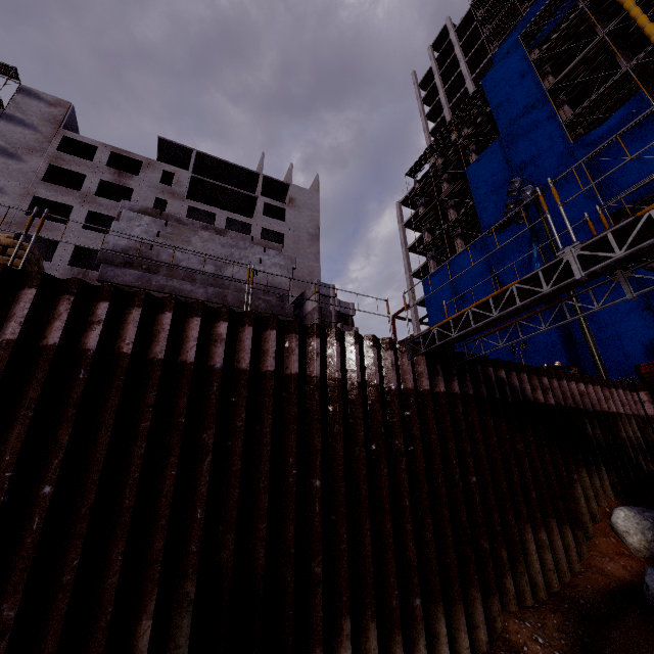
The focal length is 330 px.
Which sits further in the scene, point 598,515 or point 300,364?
point 598,515

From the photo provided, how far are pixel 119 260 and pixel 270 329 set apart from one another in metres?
3.40

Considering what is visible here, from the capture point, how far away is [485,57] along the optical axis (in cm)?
4375

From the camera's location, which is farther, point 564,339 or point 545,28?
point 545,28

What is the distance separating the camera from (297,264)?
38.5 meters

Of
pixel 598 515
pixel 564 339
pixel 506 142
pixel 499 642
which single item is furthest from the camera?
pixel 506 142

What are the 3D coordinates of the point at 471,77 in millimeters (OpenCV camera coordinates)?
(18986, -32807, 42938)

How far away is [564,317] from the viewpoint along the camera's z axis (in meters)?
21.4

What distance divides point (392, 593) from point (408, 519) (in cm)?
122

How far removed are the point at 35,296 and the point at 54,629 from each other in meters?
4.54

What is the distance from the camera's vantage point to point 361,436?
22.2ft

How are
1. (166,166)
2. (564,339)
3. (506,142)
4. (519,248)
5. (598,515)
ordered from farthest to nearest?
1. (166,166)
2. (506,142)
3. (519,248)
4. (564,339)
5. (598,515)

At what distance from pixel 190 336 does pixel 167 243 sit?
2602 millimetres

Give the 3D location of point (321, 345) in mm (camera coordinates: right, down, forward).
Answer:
(-125, 421, 7281)

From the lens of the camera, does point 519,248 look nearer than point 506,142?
Yes

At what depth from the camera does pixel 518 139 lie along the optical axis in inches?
1062

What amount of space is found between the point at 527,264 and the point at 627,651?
23422 mm

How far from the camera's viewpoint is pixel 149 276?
22.3ft

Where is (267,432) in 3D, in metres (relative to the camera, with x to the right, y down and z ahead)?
(-1.09, 1.93, 5.97)

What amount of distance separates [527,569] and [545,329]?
5.55m

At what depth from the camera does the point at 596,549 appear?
27.3 ft

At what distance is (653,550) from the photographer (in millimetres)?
7855

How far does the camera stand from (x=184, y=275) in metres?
7.21
